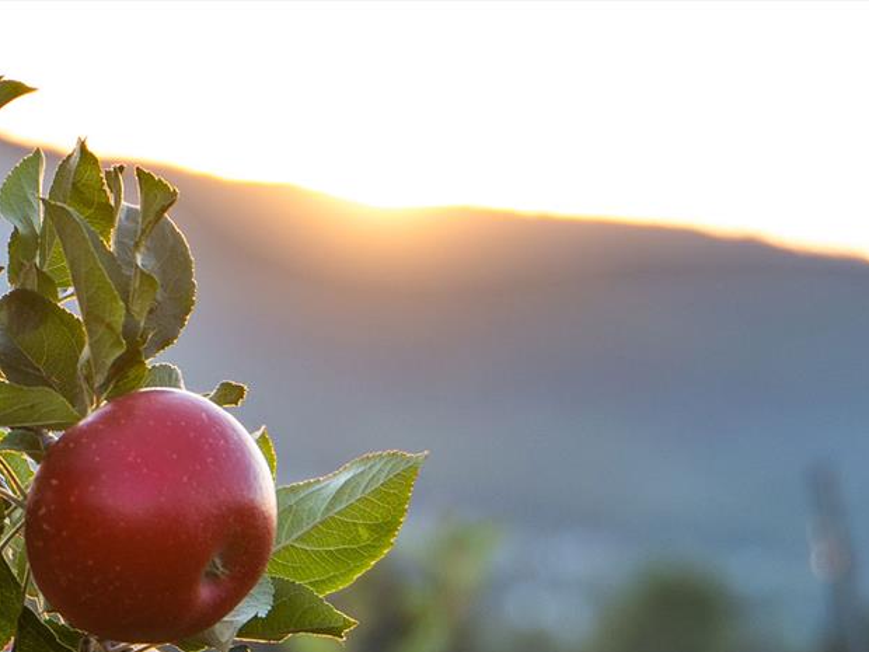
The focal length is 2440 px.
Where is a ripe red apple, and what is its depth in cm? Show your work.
Location: (149, 518)
Edge pixels: (63, 614), (237, 425)
Apparent size = √((237 - 63)² + (614 - 425)²) = 257 px
Real size ≈ 7.5 cm
Distance = focal length × real size / apparent size = 2440 × 7.5 / 257 = 71.2 cm
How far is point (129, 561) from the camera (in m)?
0.703
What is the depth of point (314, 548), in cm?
83.2
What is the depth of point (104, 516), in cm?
70.1
